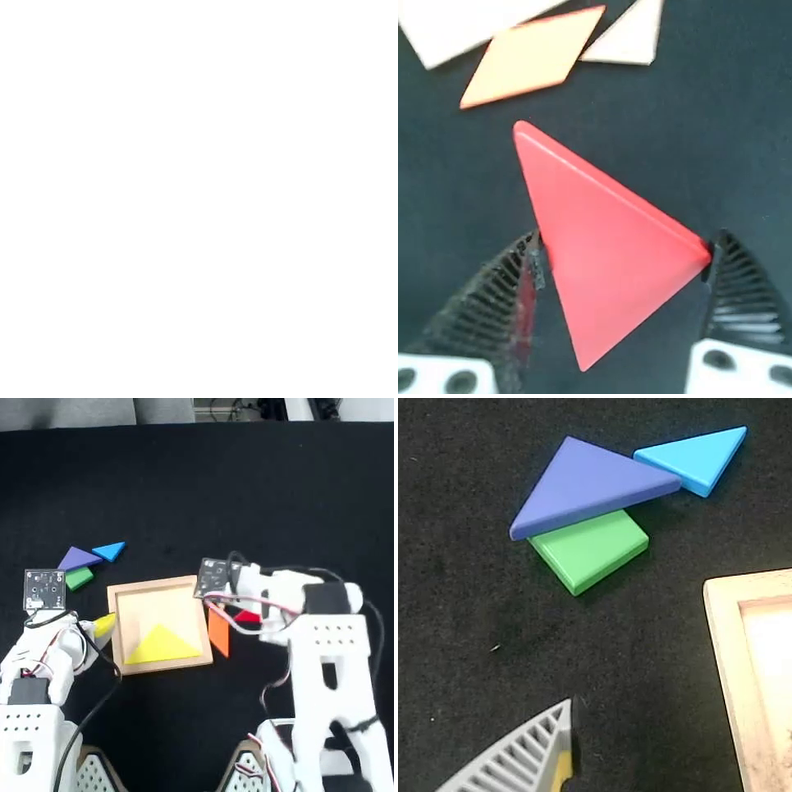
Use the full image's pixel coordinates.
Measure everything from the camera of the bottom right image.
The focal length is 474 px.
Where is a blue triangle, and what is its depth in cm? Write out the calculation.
Location: (696, 455)
Endpoints: (689, 438), (702, 497)
Size in the image = sqrt((702 - 689)^2 + (497 - 438)^2) = 60 px
True size ≈ 2.4 cm
Distance = focal length * true size / size in the image = 474 * 2.4 / 60 = 19.0 cm
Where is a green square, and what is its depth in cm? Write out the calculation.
Location: (592, 550)
Endpoints: (550, 569), (629, 516)
Size in the image = sqrt((629 - 550)^2 + (569 - 516)^2) = 95 px
True size ≈ 3.5 cm
Distance = focal length * true size / size in the image = 474 * 3.5 / 95 = 17.5 cm
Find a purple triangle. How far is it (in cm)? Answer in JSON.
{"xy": [586, 484], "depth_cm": 17.3}
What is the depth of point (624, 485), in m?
0.172
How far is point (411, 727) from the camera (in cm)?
16.3
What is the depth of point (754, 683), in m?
0.160
